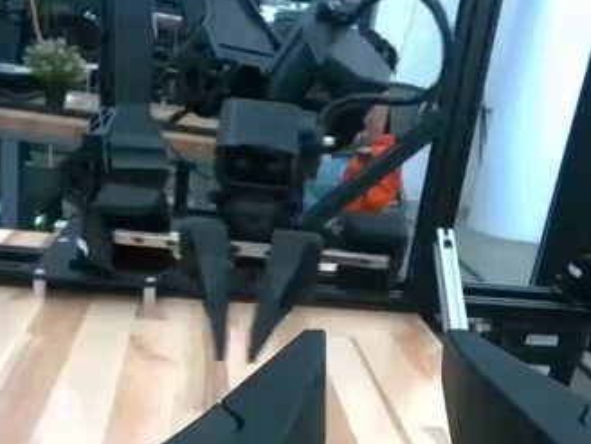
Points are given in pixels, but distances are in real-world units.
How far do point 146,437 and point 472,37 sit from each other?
500 millimetres

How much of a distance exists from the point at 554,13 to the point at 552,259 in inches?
60.47

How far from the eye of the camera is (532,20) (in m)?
3.442

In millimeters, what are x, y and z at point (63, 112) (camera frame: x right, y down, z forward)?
(-727, -341, 1918)

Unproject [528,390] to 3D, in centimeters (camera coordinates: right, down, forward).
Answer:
(3.1, 2.3, 7.5)

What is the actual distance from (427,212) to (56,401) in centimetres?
42.7

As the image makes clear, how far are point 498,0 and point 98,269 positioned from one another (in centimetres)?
51.2

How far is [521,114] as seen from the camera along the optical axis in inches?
138.17

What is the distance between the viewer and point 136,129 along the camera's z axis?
58.1 cm

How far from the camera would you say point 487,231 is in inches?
145.39

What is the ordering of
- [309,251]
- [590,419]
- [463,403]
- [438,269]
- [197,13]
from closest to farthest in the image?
[590,419]
[463,403]
[309,251]
[197,13]
[438,269]

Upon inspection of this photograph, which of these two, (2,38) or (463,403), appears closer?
(463,403)

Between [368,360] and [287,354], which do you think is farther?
[368,360]

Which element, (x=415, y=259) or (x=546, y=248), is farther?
(x=546, y=248)

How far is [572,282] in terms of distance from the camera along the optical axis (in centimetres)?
74.0

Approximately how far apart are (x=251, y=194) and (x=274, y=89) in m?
0.081

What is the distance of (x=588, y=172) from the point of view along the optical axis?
252.4 cm

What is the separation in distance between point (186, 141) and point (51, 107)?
0.577 meters

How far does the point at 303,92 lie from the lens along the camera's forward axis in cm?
38.3

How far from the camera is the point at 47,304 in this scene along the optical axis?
0.595 m

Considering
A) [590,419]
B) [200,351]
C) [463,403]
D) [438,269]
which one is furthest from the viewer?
[438,269]

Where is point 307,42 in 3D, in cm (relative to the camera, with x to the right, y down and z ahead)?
(0.8, -11.3, 37.8)

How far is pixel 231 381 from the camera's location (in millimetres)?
492
